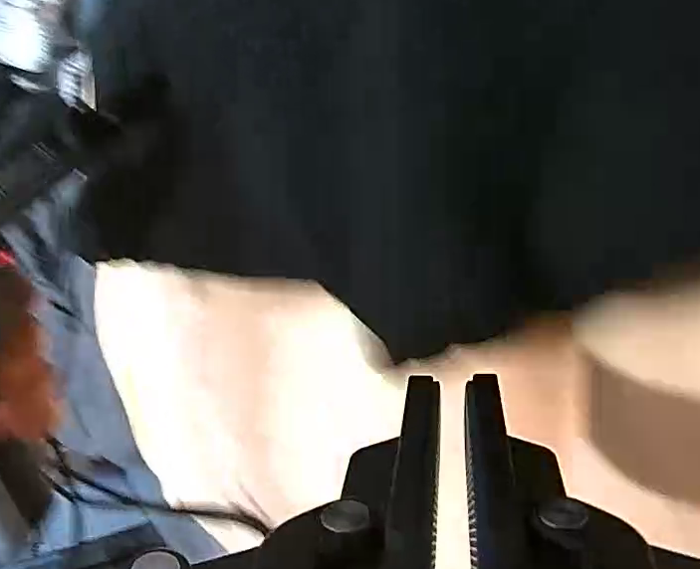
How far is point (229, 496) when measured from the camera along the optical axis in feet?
0.991

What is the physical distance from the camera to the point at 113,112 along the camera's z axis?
26.4 centimetres

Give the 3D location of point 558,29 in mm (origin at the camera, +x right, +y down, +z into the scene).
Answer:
(40, -51, 110)

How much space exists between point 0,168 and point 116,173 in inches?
2.28

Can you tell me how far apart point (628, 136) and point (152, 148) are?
0.722 feet

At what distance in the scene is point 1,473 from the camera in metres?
0.257

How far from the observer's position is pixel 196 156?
0.240 metres

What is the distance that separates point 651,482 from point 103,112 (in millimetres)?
262

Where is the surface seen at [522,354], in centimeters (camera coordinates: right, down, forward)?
(4.1, 1.7, 14.3)

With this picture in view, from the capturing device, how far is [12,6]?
1.505 feet

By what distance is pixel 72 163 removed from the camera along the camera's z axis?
10.05 inches

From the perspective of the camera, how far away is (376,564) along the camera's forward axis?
75 millimetres

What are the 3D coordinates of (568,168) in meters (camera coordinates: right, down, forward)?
(0.045, -0.024, 0.120)

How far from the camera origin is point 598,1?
10.3 centimetres

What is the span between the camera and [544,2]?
107mm
